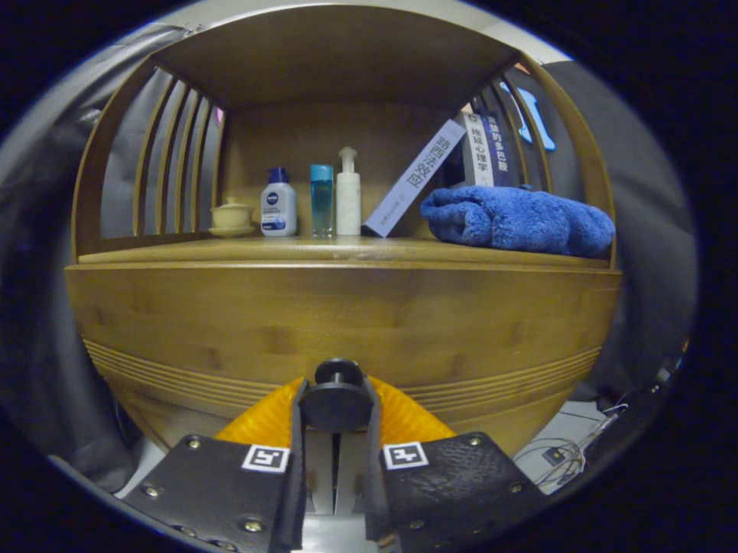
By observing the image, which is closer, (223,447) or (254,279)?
(223,447)

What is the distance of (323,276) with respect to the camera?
0.13 m

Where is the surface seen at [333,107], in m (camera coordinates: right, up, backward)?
(-0.062, 0.437, -0.436)

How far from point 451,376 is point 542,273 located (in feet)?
0.34

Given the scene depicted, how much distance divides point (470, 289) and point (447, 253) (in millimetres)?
29

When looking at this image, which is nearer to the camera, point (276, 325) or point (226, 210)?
point (276, 325)

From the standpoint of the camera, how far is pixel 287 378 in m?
0.14

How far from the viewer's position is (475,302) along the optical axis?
0.14 meters

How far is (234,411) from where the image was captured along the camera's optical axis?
0.451ft

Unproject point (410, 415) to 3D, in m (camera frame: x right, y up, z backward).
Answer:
(0.020, -0.070, -0.095)

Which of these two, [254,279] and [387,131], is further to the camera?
[387,131]

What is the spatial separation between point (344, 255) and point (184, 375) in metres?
0.15

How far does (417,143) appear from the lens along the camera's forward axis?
471mm

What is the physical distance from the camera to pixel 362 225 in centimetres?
44.9

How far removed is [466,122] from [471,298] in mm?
367

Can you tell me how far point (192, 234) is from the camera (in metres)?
0.34

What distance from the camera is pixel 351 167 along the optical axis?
43.0cm

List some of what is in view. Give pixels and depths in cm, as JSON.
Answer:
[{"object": "folded blue towel", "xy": [520, 218], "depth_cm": 16.0}, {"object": "dark round knob", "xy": [337, 402], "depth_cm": 10.3}, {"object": "white pump bottle", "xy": [348, 193], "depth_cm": 42.6}, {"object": "blue cap", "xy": [278, 175], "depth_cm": 38.2}, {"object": "small lidded cup", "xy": [231, 215], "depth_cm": 36.3}, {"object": "countertop", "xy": [337, 250], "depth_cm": 13.4}]
